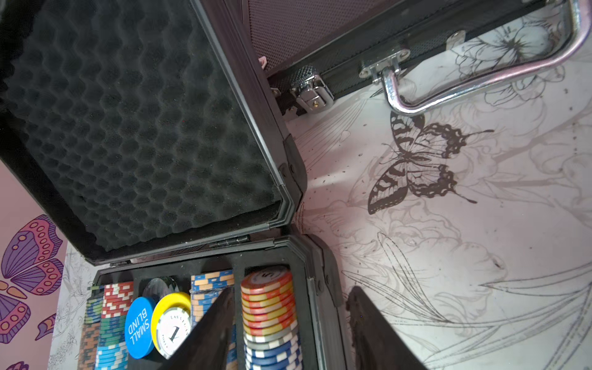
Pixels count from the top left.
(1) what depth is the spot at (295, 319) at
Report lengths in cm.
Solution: 12.8 cm
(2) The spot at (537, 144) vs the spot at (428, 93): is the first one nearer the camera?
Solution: Yes
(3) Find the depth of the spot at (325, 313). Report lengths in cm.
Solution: 13.0 cm
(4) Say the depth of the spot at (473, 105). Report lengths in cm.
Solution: 14.4 cm
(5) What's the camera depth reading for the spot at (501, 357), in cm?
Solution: 11.8 cm
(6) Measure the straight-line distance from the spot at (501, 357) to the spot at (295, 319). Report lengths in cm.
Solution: 11.8 cm
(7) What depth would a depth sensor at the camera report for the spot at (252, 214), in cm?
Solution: 16.8 cm
